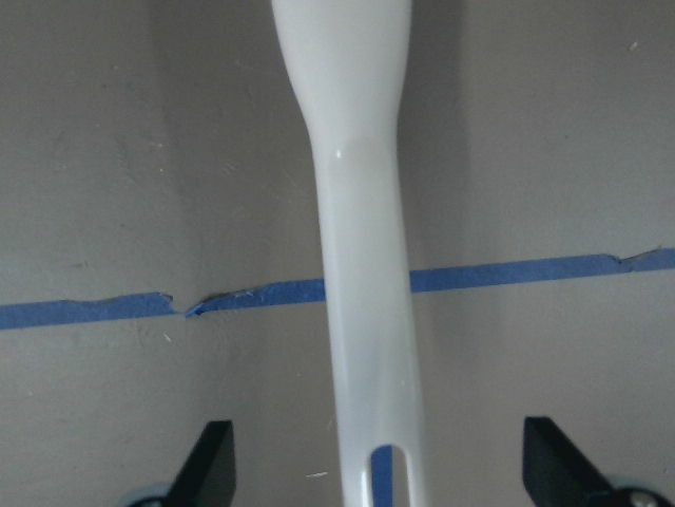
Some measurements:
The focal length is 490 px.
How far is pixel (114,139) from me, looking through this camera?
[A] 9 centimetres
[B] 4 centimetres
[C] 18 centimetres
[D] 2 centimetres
[C] 18 centimetres
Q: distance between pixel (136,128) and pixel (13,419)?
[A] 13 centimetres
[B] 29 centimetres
[A] 13 centimetres
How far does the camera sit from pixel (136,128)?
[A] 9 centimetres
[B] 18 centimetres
[B] 18 centimetres
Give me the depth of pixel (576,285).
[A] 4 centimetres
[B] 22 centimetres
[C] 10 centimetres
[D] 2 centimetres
[B] 22 centimetres
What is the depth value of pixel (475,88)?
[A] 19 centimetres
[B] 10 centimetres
[A] 19 centimetres
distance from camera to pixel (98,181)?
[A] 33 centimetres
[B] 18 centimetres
[B] 18 centimetres
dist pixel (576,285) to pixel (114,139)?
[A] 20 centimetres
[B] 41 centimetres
[A] 20 centimetres
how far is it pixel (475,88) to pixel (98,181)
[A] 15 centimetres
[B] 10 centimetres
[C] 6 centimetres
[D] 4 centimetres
[A] 15 centimetres
